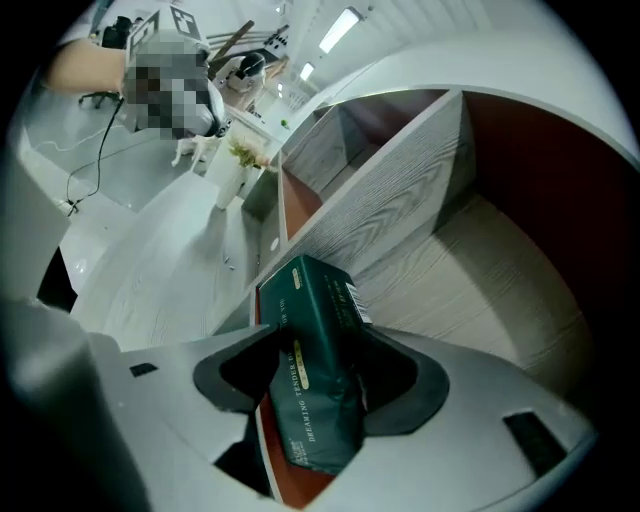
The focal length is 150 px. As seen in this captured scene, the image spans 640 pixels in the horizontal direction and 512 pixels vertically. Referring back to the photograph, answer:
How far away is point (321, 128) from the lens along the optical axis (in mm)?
303

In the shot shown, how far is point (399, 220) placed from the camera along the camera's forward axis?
0.139 metres

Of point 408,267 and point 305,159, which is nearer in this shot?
point 408,267

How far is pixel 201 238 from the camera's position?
1.476ft

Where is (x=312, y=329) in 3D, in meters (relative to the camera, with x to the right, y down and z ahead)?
(-0.005, 0.056, 0.105)

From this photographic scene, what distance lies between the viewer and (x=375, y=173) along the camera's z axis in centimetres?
10.1

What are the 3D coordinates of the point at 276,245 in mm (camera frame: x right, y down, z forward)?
(-154, -28, 521)

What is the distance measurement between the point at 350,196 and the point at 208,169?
59.82 inches

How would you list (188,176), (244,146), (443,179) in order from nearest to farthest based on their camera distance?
(443,179)
(244,146)
(188,176)

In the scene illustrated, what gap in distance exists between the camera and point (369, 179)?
10.3 cm

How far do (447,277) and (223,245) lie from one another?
62.1 centimetres

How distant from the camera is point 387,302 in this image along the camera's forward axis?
18.4 cm

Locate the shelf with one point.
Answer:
[379,210]

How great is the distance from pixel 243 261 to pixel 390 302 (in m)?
0.510

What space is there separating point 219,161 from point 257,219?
0.796 m

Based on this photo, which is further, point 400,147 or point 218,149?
point 218,149

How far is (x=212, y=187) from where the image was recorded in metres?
0.666

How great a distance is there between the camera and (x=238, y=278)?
461 mm
